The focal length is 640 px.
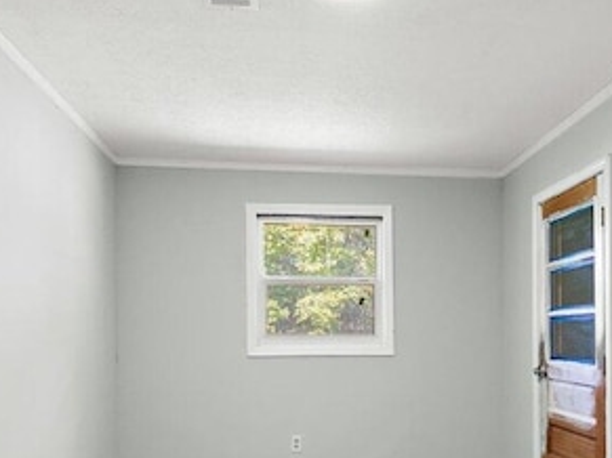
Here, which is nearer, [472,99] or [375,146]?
[472,99]

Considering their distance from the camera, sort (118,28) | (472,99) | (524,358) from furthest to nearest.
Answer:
(524,358) → (472,99) → (118,28)

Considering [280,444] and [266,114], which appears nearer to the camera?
[266,114]

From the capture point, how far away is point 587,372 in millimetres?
3324

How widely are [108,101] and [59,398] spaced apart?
1.56 meters

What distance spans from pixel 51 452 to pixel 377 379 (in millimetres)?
2257

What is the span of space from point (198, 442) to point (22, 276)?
2038 mm

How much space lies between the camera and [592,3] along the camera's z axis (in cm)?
241

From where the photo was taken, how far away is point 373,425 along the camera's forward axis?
14.9 ft

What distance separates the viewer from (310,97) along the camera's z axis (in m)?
3.44

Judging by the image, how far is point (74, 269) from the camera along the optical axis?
12.2 feet

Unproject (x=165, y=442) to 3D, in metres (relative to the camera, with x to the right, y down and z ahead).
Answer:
(-0.97, 1.51, 4.47)

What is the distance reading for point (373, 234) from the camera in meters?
4.85

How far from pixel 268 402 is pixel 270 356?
1.09ft

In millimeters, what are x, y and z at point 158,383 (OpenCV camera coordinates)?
(-1016, 1098, 4535)

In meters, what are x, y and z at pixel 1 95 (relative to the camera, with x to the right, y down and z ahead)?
(-1.23, -0.53, 2.87)

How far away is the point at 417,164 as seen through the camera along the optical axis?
470 cm

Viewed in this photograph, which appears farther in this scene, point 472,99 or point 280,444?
point 280,444

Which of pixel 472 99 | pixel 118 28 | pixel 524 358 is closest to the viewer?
pixel 118 28

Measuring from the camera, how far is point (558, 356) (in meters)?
3.77

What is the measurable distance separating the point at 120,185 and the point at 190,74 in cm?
178

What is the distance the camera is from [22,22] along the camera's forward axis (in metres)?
2.76

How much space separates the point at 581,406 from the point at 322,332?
1962 millimetres
